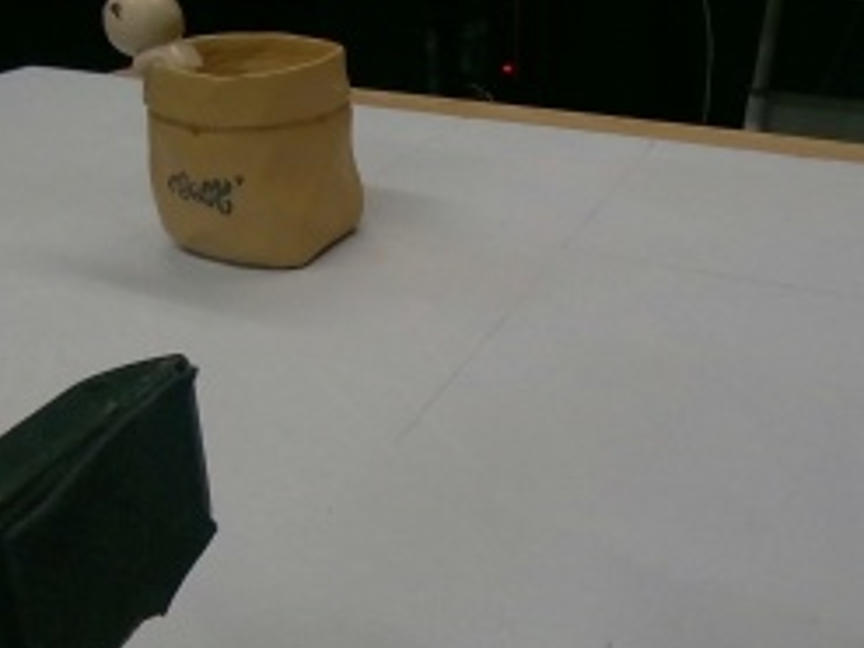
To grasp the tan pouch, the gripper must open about 7.7 cm.
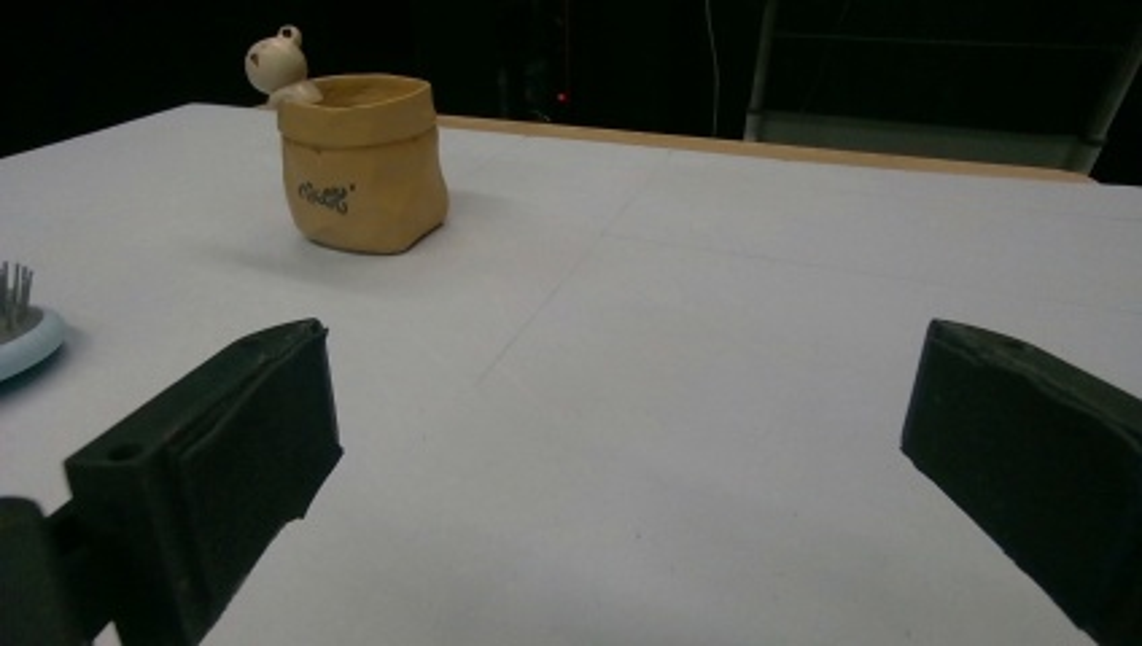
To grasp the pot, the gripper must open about 7.8 cm.
